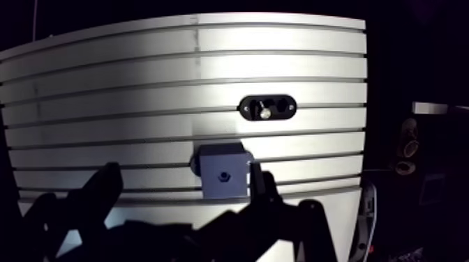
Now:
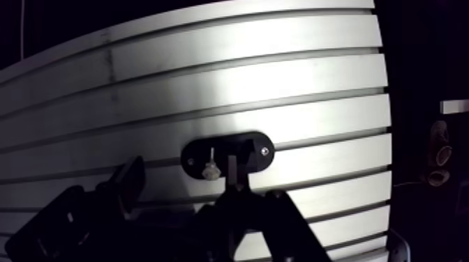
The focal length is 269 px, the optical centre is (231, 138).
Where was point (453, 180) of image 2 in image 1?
[418, 174]
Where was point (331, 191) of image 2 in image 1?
[326, 138]
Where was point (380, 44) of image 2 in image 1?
[365, 52]
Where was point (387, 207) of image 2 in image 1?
[361, 156]
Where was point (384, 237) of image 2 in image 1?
[358, 178]
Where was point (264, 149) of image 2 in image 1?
[291, 106]
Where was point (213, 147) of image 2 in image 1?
[261, 100]
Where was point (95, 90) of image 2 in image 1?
[181, 55]
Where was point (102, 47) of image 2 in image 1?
[190, 26]
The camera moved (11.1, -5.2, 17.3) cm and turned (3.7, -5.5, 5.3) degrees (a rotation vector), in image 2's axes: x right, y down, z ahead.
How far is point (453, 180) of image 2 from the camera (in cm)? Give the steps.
Same point in image 1: (418, 174)
Lens distortion: too large to triangulate
Depth by eye ≈ 130.6 cm
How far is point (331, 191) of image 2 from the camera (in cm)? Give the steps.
Same point in image 1: (326, 138)
Lens distortion: too large to triangulate
Depth by eye ≈ 30.7 cm
